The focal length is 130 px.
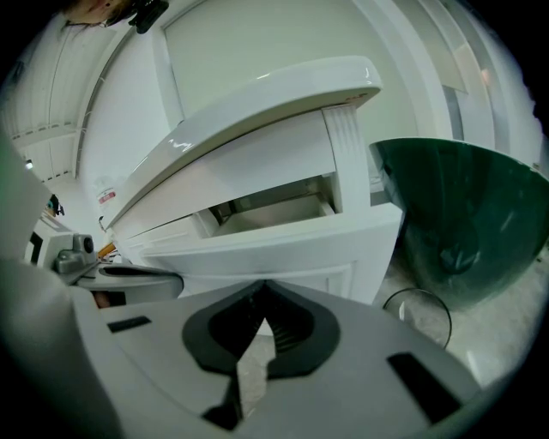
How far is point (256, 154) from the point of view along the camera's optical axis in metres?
0.175

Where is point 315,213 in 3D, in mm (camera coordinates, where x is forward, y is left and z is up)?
(303, -106, 15)

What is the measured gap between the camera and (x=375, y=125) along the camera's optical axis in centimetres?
52.2

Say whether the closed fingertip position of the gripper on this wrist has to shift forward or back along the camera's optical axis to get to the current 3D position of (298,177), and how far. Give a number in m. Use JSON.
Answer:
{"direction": "forward", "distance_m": 0.074}

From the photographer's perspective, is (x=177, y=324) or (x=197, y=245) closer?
(x=177, y=324)

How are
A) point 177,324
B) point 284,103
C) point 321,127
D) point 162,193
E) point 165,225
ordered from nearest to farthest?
point 177,324, point 284,103, point 321,127, point 162,193, point 165,225

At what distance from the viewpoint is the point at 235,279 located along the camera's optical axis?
0.113 m

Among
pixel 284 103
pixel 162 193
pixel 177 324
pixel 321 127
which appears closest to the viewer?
pixel 177 324

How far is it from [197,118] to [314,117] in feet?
0.494

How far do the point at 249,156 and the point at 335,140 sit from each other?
0.123 m

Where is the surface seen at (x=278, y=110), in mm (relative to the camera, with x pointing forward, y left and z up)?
(122, -8, 125)

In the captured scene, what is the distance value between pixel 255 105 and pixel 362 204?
7.84 inches

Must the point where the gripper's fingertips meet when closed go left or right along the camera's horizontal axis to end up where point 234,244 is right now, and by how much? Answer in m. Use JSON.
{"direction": "left", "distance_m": 0.024}

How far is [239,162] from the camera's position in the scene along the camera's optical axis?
0.183 m

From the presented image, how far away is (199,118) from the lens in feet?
0.413

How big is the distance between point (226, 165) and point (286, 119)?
0.362ft

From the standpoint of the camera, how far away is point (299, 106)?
123mm

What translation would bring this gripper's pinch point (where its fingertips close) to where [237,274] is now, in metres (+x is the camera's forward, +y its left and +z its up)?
(0.005, 0.024, 0.002)

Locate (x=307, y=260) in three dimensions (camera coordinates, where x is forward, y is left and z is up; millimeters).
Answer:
(94, -27, -31)

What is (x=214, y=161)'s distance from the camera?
187 millimetres

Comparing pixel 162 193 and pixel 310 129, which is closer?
pixel 310 129

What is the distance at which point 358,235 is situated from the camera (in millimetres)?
75

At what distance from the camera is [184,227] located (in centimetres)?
26.3

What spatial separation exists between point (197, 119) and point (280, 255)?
0.187m

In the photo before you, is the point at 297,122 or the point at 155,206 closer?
the point at 297,122

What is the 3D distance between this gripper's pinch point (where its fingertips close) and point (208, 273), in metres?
0.059

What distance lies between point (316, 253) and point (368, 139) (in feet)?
2.808
